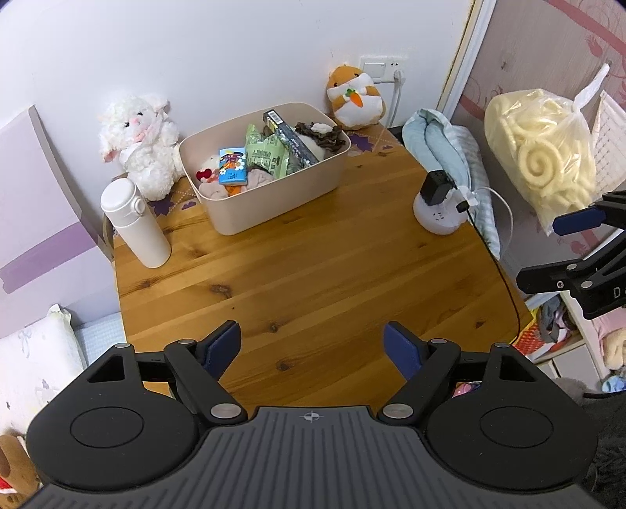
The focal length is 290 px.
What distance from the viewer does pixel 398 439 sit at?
0.169 ft

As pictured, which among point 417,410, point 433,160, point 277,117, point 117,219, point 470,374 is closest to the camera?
point 417,410

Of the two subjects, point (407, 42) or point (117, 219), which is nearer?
point (117, 219)

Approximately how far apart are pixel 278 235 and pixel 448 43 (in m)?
0.798

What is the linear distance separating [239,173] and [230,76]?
10.70 inches

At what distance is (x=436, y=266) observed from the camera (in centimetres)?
57.9

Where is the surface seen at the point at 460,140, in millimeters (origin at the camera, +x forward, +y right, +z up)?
(819, 470, 400)

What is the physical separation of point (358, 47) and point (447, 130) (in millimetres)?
397

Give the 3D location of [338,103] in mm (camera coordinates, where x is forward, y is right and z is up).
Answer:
(678, 54, 411)

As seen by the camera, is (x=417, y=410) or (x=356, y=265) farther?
(x=356, y=265)

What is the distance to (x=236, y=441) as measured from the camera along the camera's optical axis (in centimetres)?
5.1

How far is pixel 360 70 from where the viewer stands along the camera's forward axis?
2.110ft

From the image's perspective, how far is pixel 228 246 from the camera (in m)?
0.557

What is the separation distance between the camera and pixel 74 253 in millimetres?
627

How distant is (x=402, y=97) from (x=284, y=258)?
656mm

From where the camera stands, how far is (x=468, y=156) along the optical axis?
82.5 centimetres

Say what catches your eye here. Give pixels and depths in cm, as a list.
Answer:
- white lamb plush (137, 141): 48.9 cm
- beige bin (274, 196): 50.5 cm
- white bottle (135, 223): 41.6 cm
- blue carton (233, 171): 51.8 cm
- wooden table (313, 282): 53.4 cm

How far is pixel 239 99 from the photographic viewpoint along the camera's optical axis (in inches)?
24.22
